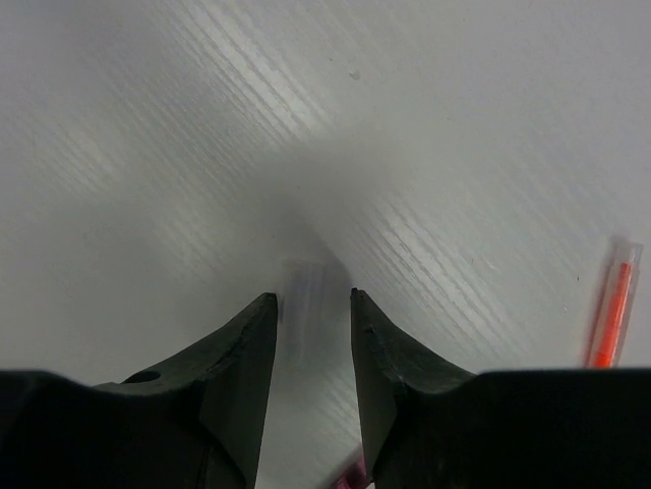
Prompt: Work out whether the spot at pixel (577, 343) or the spot at pixel (571, 84) is the more distant one.
Response: spot at pixel (577, 343)

Prompt: In this picture, how far from the camera is the spot at pixel (408, 97), in centimeters?
Response: 14.0

Prompt: farther from camera: the spot at pixel (622, 310) or the spot at pixel (363, 112)?
Response: spot at pixel (622, 310)

Prompt: Please report the distance between the lens and the spot at pixel (635, 243). Use centimeters.
Response: 15.7

Prompt: What's the straight distance from the spot at pixel (577, 343) over to the spot at pixel (363, 112), in centimeters?
Response: 12.8

Prompt: Report the point-to-point distance between the spot at pixel (571, 84) and the spot at pixel (408, 97). Use centimeters.
Response: 5.9

Prompt: The spot at pixel (272, 321) is how far from the camera, in centimeters?
Response: 13.1

